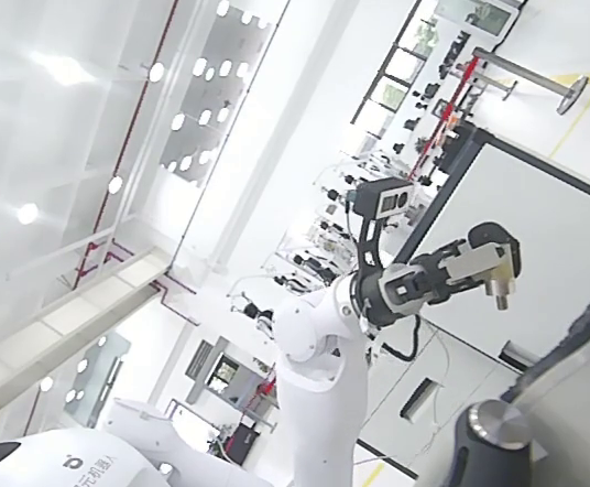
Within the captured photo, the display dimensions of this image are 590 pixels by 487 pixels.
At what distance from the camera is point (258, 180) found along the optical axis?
241.54 inches

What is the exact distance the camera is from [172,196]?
6321mm

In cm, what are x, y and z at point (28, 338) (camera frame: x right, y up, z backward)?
(-245.6, -89.5, -492.3)

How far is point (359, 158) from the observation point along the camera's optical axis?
5762mm

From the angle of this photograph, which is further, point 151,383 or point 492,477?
point 151,383

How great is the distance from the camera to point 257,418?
5604 mm

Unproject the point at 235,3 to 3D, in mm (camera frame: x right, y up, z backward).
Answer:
(-550, 2609, -5578)

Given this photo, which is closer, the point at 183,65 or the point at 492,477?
the point at 492,477

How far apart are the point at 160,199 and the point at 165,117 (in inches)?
46.66

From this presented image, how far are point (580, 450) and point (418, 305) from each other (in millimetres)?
485

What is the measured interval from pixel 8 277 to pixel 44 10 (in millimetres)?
2303

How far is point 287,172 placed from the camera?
608.1 cm

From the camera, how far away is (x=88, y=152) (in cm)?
470.5

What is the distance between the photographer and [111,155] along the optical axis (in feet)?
16.690

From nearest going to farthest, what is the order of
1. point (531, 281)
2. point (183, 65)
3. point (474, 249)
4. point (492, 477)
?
point (492, 477)
point (474, 249)
point (531, 281)
point (183, 65)

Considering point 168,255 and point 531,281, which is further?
point 168,255

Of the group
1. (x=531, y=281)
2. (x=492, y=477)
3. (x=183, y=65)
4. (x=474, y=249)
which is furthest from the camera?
(x=183, y=65)

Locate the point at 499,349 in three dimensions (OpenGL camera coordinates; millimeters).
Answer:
(388, -189, -1084)

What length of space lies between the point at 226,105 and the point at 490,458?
6.075m

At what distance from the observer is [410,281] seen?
0.556 metres

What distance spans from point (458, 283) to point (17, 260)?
4.770 meters

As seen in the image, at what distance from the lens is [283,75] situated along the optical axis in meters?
5.677

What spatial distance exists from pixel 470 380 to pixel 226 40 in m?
5.336
